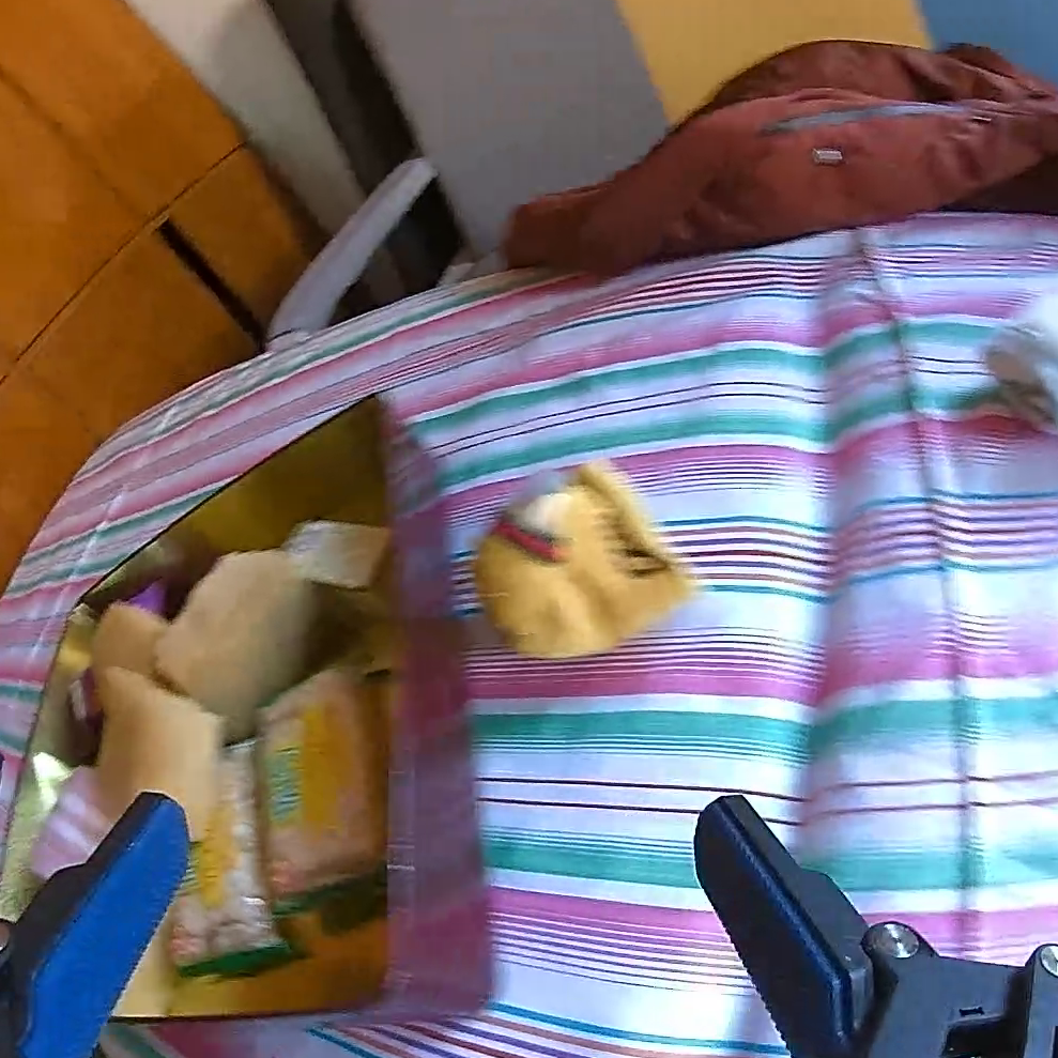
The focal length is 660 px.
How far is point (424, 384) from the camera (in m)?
0.395
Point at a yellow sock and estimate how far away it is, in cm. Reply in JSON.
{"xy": [581, 567], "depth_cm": 20.5}
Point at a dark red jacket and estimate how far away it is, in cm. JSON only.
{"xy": [871, 141], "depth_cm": 22.8}
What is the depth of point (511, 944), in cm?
18.7
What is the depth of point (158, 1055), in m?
0.226
